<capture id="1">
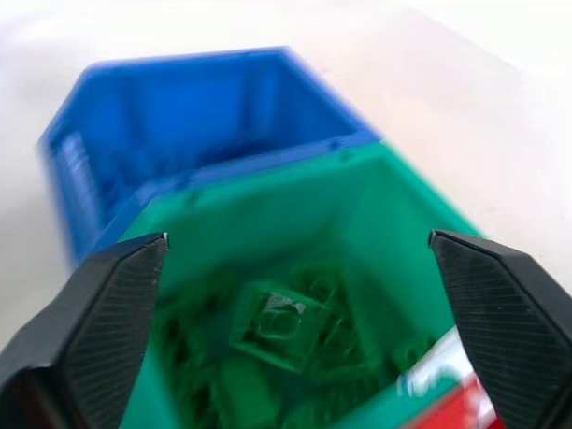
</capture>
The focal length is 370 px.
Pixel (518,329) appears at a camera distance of 67 mm.
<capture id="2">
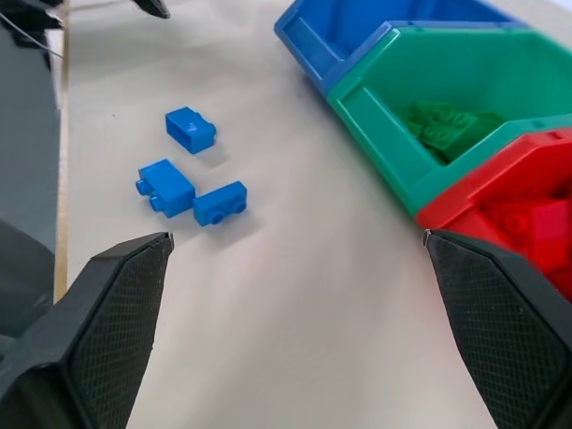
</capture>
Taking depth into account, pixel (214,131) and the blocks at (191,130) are 18 mm apart.
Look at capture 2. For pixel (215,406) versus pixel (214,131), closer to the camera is pixel (215,406).
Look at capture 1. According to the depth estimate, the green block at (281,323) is 186 mm from the camera.
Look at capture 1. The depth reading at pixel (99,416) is 61 mm.
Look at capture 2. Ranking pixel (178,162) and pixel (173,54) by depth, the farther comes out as pixel (173,54).
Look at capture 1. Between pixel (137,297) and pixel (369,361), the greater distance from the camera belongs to pixel (369,361).
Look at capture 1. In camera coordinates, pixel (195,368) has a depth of 175 mm.
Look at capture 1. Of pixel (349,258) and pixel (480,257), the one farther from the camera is pixel (349,258).
